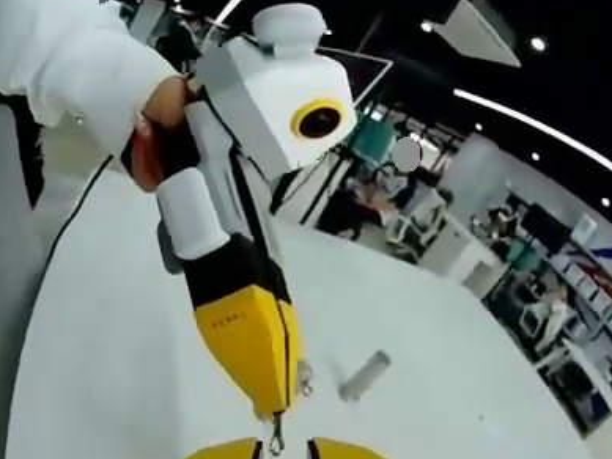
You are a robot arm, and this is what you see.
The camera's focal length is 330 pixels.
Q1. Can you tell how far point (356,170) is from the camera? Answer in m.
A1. 2.583 m

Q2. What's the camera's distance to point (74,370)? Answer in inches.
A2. 7.5 in

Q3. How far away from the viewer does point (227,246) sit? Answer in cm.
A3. 11.9 cm

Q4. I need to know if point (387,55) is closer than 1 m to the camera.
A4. no

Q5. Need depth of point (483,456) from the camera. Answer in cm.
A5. 33.5 cm

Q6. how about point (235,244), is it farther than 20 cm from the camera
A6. no

